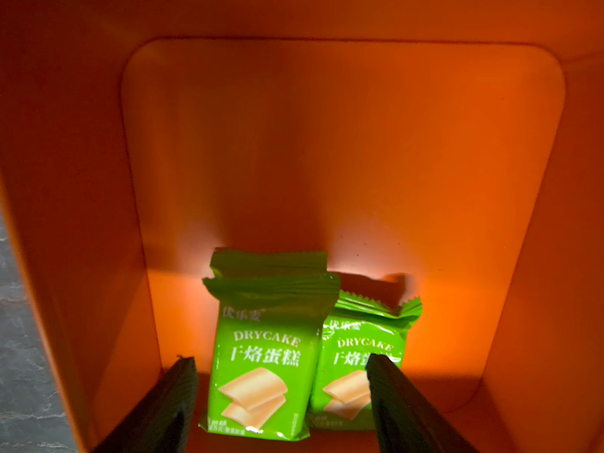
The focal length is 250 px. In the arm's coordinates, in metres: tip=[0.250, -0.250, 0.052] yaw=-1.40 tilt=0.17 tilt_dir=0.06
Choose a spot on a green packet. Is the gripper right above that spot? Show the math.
Green packet: pixel (364, 329)
Where the gripper would land: (282, 344)
Gap right in the image ≈ 0.039 m
Gap up in the image ≈ -0.004 m
Image right, in the arm's axes = (cos(yaw), sin(yaw)) = (cos(-1.40), sin(-1.40)) = (0.170, -0.985)
Image up, in the arm's axes = (-sin(yaw), cos(yaw)) = (0.985, 0.170)
Move = gap right × image right + gap up × image up = 0.039 × (0.170, -0.985) + (-0.004) × (0.985, 0.170) = (0.003, -0.039) m
Target = tip + move = (0.250, -0.250) + (0.003, -0.039) = (0.253, -0.289) m
Length of the move = √(0.003² + (-0.039)²) = 0.039 m
Lined up (within 0.02 m)? 0.039 ≥ 0.02, so no
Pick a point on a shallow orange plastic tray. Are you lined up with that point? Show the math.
Shallow orange plastic tray: pixel (427, 140)
Where the gripper would land: (282, 344)
Gap right in the image ≈ 0.064 m
Gap up in the image ≈ 0.076 m
Image right, in the arm's axes = (cos(yaw), sin(yaw)) = (cos(-1.40), sin(-1.40)) = (0.170, -0.985)
Image up, in the arm's axes = (-sin(yaw), cos(yaw)) = (0.985, 0.170)
Move = gap right × image right + gap up × image up = 0.064 × (0.170, -0.985) + 0.076 × (0.985, 0.170) = (0.086, -0.050) m
Target = tip + move = (0.250, -0.250) + (0.086, -0.050) = (0.336, -0.300) m
Length of the move = √(0.086² + (-0.050)²) = 0.099 m
Lined up (within 0.02 m)? 0.099 ≥ 0.02, so no
